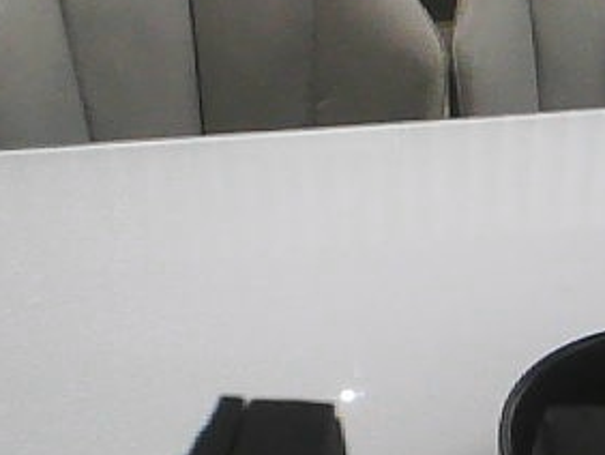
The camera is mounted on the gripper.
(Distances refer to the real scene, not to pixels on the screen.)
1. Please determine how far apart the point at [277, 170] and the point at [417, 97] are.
0.300 m
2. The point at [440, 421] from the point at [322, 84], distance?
0.648 m
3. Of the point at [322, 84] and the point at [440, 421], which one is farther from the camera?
the point at [322, 84]
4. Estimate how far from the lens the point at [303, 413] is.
0.104 m
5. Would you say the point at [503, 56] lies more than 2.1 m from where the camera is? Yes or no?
no
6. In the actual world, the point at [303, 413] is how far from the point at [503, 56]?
1.058 m
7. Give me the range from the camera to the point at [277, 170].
0.831 m
